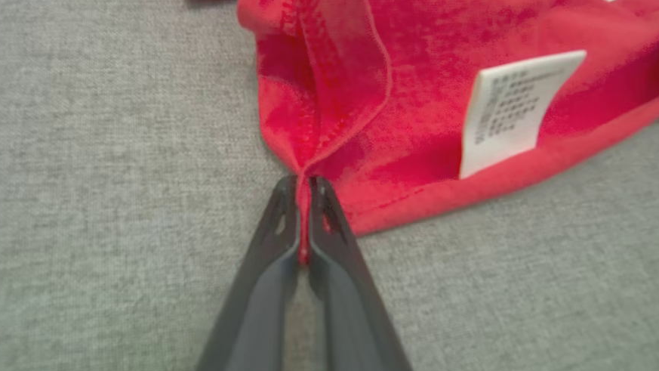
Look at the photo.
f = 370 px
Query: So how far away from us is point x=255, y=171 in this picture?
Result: about 9.8 centimeters
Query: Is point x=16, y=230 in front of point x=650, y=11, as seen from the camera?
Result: yep
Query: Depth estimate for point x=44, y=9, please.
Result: about 10.6 centimeters
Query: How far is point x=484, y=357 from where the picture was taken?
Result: about 9.3 centimeters
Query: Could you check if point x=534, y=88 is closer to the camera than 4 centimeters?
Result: nope
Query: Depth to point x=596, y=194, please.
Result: about 12.4 centimeters
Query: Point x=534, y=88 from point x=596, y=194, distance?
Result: about 5.2 centimeters
